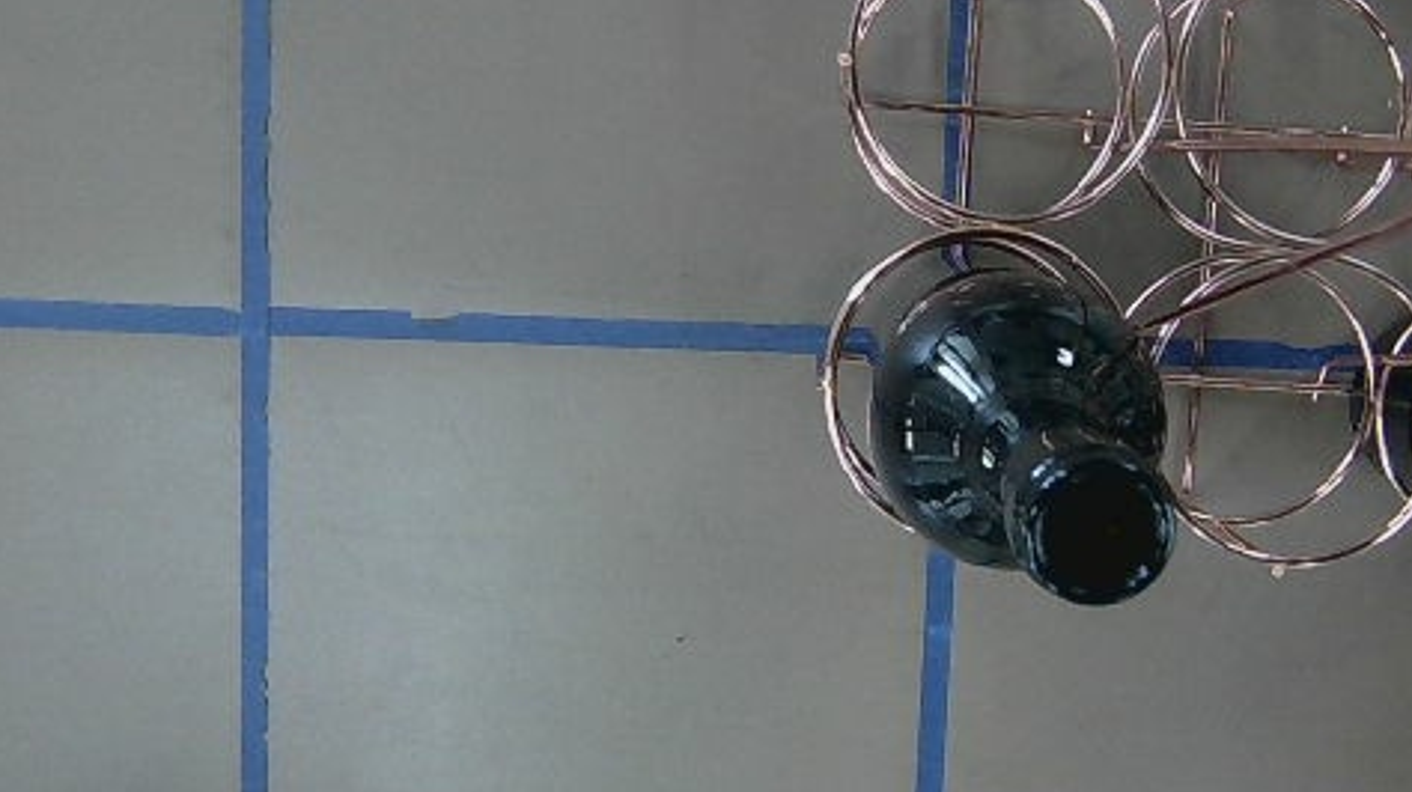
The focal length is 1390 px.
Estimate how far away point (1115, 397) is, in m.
0.316
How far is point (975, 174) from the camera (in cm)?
48.1
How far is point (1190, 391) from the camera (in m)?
0.487
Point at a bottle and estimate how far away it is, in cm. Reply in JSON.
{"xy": [1014, 388], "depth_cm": 31.3}
